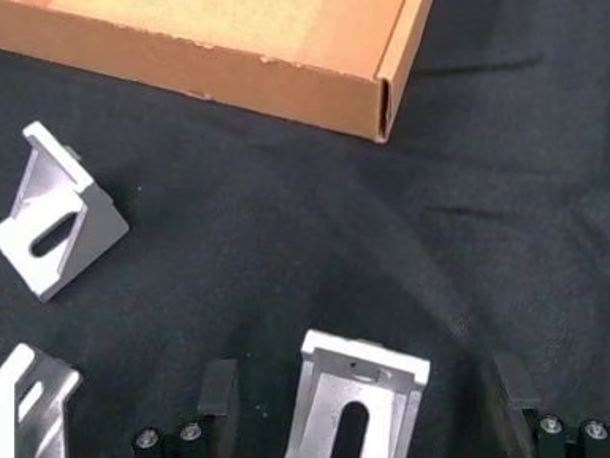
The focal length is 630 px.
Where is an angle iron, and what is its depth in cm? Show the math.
Pixel: (350, 430)
Edges: (297, 409), (411, 438)
Span in pixels = √((411 - 297)² + (438 - 409)²) = 118 px
True span ≈ 3.5 cm
Depth = focal length · true span / span in pixels = 630 · 3.5 / 118 = 18.7 cm
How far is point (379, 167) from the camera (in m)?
0.246
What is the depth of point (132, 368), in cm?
21.1
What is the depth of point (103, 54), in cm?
25.8
